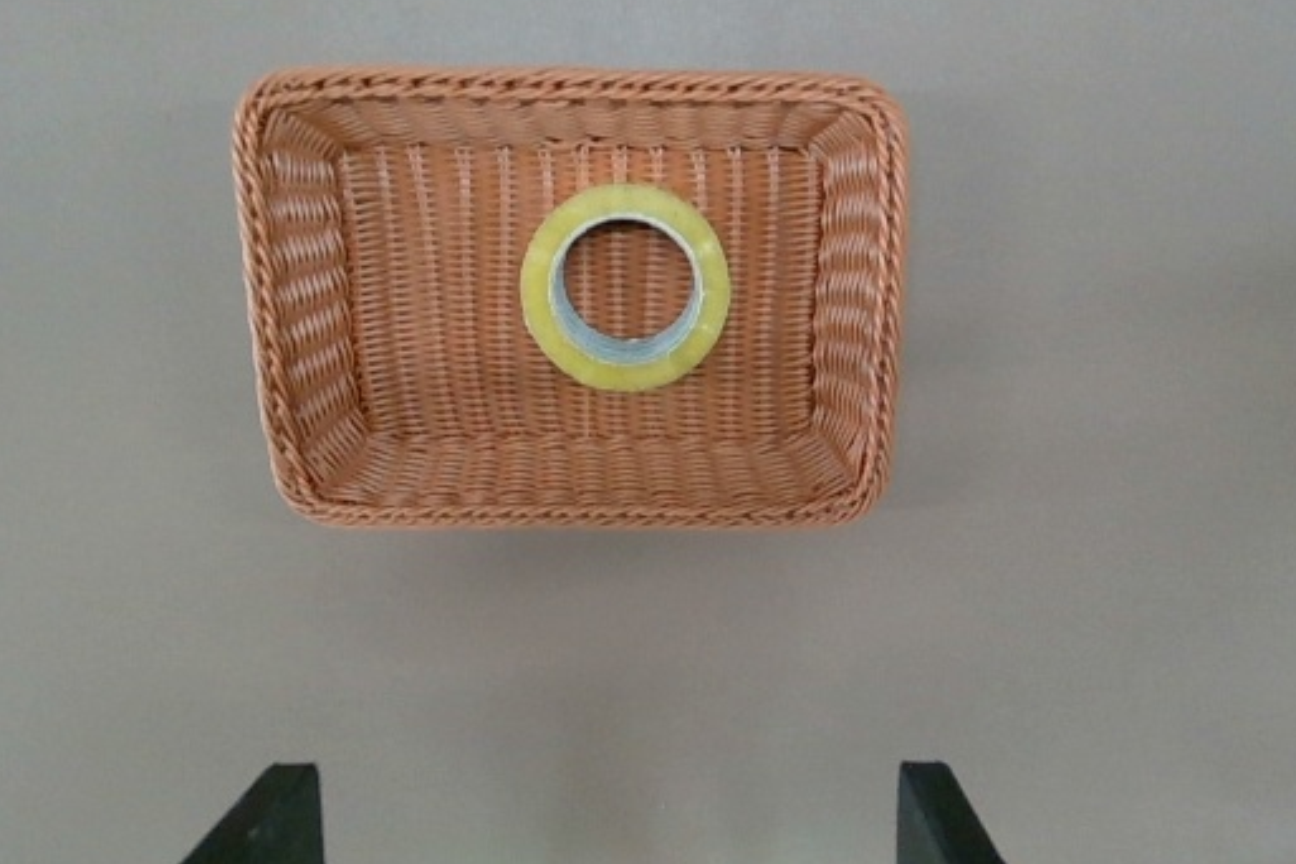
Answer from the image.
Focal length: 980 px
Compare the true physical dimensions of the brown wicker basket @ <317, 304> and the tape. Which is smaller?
the tape
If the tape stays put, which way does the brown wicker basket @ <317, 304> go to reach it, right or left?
right
